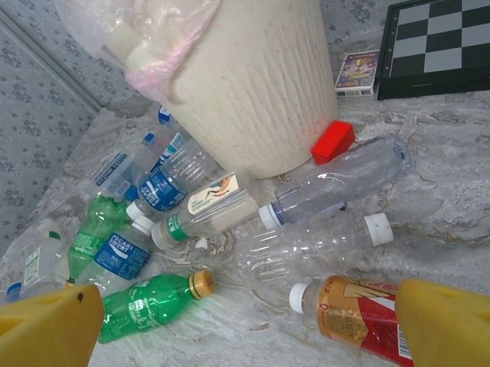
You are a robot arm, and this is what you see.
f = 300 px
(1) If the green bottle at (145, 310) and the red-and-orange labelled bottle at (360, 313) were swept rightward together in the camera's view, which of the green bottle at (145, 310) or the red-and-orange labelled bottle at (360, 313) would be at the back, liable to be bumped from behind?
Solution: the green bottle
(2) For a person standing opposite the camera and facing it, which side of the red-and-orange labelled bottle at (360, 313) is the green bottle at (145, 310) on from their point of view, right or left?
Solution: right
